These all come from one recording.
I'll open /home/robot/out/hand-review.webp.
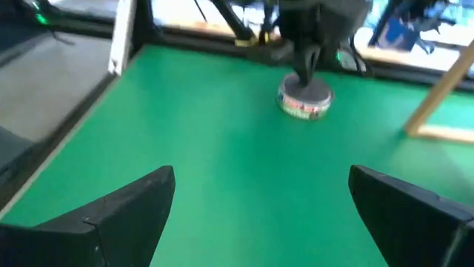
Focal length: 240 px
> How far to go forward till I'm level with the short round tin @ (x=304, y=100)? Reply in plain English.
The forward distance from the fingertips along the gripper's axis to the short round tin @ (x=304, y=100) is 26.1 cm.
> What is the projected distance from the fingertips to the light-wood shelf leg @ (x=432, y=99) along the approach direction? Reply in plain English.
The approach depth from the fingertips to the light-wood shelf leg @ (x=432, y=99) is about 24.8 cm.
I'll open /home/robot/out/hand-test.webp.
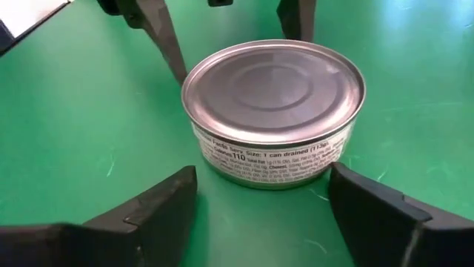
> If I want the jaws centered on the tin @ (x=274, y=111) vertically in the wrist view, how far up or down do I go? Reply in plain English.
The up/down move of the end effector in its own frame that lines it up with the tin @ (x=274, y=111) is 3.1 cm up.
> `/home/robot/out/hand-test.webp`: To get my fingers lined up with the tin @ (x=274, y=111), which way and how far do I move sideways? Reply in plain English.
The side offset from the fingertips to the tin @ (x=274, y=111) works out to 0.3 cm to the right.
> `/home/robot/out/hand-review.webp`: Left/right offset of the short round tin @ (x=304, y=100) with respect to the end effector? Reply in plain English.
With respect to the gripper tips, the lateral displacement of the short round tin @ (x=304, y=100) is 8.6 cm to the right.
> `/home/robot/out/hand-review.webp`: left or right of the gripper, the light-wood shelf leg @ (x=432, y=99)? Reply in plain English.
To line up with the light-wood shelf leg @ (x=432, y=99), the gripper must shift right.
